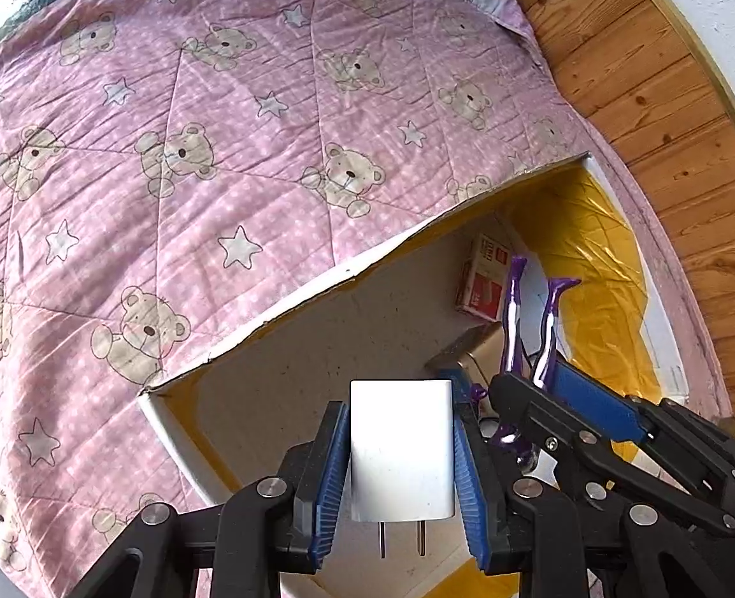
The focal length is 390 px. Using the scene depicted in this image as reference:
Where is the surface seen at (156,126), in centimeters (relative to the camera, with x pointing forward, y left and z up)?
(24.1, 15.9, 12.8)

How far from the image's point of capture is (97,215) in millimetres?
212

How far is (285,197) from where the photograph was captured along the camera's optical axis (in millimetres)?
270

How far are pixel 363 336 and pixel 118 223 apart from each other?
0.187 m

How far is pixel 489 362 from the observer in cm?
25.0

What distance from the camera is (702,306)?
490 millimetres

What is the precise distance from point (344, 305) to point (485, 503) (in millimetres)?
204

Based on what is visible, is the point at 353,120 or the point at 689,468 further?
the point at 353,120

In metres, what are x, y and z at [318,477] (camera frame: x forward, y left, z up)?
(0.082, 0.012, -0.040)

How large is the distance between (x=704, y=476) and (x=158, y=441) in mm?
282

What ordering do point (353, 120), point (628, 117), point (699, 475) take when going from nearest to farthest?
point (699, 475) < point (353, 120) < point (628, 117)

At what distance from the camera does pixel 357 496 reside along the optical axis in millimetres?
101

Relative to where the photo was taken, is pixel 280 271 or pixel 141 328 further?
pixel 280 271

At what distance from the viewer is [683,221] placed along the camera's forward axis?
44.7cm

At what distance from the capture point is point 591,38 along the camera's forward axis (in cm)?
38.6

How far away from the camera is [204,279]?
9.30 inches

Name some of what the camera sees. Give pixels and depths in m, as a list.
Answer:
- white plug adapter [402, 450]: 0.103 m
- pink bear-print quilt [156, 135]: 0.240 m

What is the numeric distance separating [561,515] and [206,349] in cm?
21.7
